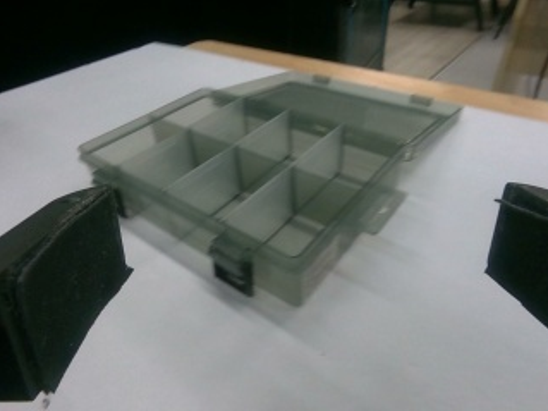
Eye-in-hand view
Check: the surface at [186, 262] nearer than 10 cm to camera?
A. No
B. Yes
A
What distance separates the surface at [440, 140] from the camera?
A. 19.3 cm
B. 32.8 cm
B
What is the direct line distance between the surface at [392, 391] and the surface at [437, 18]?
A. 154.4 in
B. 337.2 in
A
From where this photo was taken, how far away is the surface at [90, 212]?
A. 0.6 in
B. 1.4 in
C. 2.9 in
C
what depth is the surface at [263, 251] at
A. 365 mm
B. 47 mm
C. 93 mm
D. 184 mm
D
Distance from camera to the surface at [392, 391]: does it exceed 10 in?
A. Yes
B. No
B
